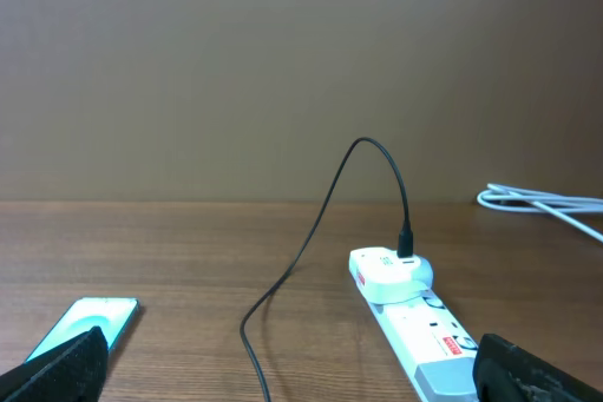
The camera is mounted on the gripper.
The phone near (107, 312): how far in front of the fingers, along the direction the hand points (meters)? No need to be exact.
0.23m

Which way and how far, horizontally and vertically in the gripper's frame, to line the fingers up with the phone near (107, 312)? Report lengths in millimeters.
left 182mm, then down 176mm

